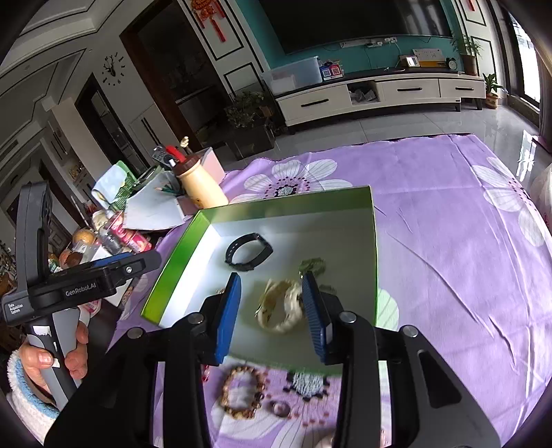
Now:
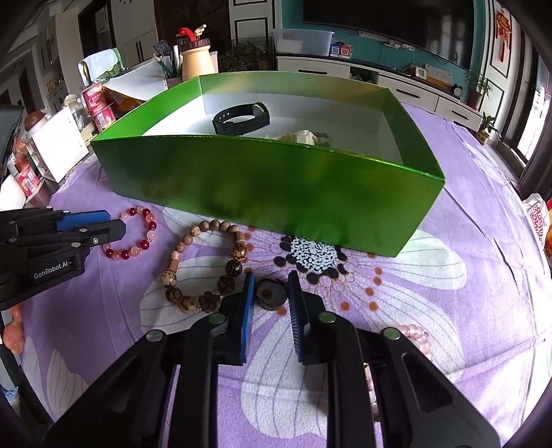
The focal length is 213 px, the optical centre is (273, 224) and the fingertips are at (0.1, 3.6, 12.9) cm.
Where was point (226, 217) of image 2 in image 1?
[250, 360]
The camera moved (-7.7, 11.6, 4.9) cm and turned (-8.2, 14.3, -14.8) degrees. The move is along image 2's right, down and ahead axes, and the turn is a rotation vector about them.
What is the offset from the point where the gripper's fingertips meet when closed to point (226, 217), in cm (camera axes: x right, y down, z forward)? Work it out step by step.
In image 1: (250, 360)
Lens distortion: too large to triangulate
Estimated depth ~ 15.8 cm
Right of the camera = (x - centre x) * depth / focal length = (226 - 273) * 15.8 / 213 = -3.5 cm
Down from the camera = (y - centre y) * depth / focal length = (217 - 224) * 15.8 / 213 = -0.5 cm
Offset = (right, down, depth) - fingertips = (-3.5, -0.5, 15.8) - (0.1, 3.6, 12.9) = (-3.6, -4.1, 2.9) cm
Would closing now pinch that exact spot? no
